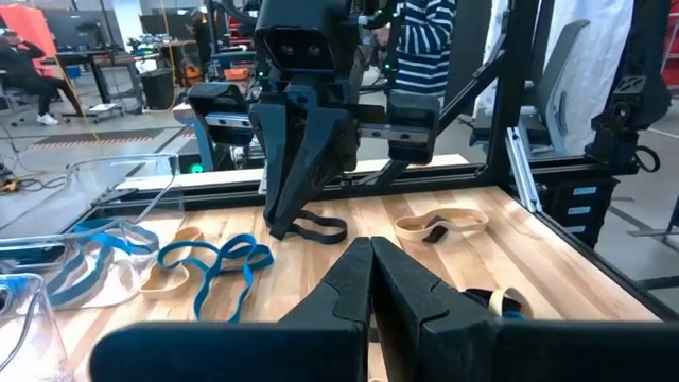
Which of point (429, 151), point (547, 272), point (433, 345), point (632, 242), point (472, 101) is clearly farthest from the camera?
point (632, 242)

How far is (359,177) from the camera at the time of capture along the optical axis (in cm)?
67.1

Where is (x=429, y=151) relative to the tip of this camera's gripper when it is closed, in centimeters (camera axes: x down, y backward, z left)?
(-5.0, -13.9, -5.3)

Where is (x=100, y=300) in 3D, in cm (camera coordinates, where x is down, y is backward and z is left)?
(12.7, -40.5, 28.7)

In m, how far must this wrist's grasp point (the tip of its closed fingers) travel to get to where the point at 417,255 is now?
0.37

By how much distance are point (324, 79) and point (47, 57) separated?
232.35 inches

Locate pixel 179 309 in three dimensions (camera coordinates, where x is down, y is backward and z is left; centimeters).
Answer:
(13.2, -39.0, 18.5)

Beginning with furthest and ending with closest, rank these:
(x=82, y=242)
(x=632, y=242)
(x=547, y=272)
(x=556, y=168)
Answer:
(x=632, y=242) → (x=556, y=168) → (x=82, y=242) → (x=547, y=272)

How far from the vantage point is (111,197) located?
62.1cm

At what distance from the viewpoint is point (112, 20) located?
193.07 inches

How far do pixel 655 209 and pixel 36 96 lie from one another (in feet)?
21.91

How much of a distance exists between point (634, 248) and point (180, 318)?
234.3 cm

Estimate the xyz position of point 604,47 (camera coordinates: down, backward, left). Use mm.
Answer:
(-779, -1802, -1392)

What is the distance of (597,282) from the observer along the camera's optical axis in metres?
0.40

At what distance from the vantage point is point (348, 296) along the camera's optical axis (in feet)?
0.22

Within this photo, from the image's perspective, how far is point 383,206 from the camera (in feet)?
1.96

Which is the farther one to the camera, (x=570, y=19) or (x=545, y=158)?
(x=570, y=19)

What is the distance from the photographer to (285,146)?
22.4 centimetres

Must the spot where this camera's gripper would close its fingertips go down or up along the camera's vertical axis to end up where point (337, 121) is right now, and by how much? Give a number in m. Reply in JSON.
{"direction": "up", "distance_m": 0.065}

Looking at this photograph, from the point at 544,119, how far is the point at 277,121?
2.02 m

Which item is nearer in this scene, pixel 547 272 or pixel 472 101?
pixel 547 272

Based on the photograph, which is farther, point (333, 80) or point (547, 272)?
point (547, 272)

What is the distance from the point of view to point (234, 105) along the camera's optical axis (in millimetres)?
256

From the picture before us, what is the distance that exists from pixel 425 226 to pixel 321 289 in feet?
1.46

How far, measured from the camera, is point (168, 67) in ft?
17.73

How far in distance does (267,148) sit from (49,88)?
5.81 m

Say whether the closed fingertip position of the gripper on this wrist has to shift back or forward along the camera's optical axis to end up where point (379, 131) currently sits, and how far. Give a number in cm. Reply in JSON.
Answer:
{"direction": "forward", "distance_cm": 12.9}
